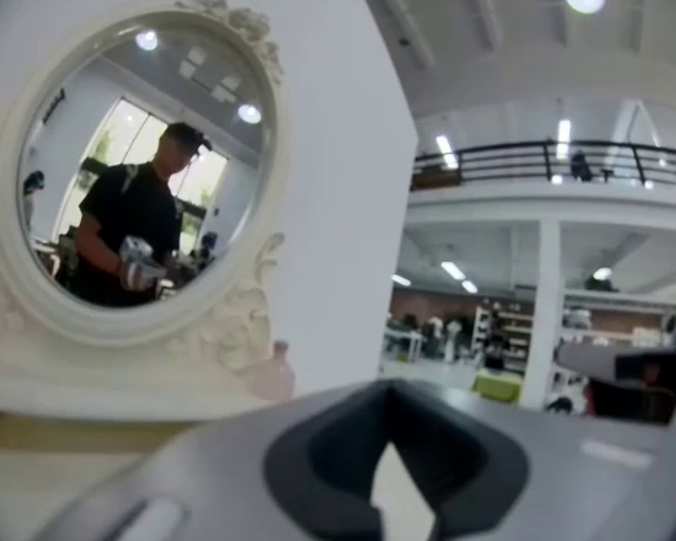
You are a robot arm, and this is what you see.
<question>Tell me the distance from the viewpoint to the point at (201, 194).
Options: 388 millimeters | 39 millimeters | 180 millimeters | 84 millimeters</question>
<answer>388 millimeters</answer>
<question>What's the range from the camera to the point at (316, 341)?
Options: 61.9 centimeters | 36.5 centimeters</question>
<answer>61.9 centimeters</answer>
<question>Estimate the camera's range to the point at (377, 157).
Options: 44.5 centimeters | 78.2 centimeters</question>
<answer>78.2 centimeters</answer>
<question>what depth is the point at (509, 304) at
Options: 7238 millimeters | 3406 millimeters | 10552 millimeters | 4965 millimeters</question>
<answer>4965 millimeters</answer>
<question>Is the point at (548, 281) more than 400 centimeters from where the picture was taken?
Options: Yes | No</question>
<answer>No</answer>
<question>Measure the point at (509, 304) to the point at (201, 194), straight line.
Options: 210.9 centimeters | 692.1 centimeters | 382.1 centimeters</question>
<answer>692.1 centimeters</answer>
